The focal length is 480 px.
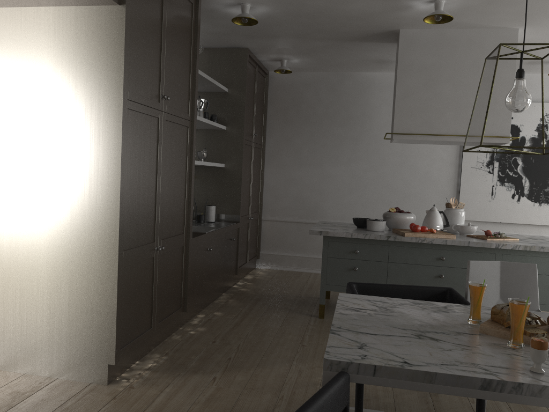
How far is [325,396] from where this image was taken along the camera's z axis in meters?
1.23

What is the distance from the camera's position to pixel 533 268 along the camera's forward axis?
250cm

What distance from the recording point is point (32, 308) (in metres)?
2.53

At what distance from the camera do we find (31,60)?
246cm

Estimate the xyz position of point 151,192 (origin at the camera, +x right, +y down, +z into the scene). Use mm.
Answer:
(-731, -81, 2824)

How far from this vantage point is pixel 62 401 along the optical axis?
2.29 metres

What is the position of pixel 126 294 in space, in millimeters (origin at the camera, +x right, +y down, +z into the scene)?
(-808, 486, 2602)

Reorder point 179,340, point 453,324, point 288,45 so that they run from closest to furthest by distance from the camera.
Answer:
point 453,324
point 179,340
point 288,45

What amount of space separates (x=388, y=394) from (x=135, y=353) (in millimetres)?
1447

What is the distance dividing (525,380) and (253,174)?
4179 millimetres

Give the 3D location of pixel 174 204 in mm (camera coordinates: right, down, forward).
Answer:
(-668, -13, 3178)

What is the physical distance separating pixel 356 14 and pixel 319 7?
31 cm

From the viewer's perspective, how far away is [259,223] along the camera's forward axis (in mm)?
5763

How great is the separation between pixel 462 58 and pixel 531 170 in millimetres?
2042

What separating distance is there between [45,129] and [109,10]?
2.26 feet

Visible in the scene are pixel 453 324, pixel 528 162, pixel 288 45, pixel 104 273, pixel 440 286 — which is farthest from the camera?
pixel 528 162

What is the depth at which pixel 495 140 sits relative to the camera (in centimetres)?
378

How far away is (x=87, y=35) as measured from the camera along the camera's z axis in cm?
239

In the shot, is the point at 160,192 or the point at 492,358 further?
the point at 160,192

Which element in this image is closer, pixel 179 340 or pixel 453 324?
pixel 453 324

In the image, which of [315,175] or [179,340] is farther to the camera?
[315,175]

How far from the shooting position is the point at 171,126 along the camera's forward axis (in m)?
3.05

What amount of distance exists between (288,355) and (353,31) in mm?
2674
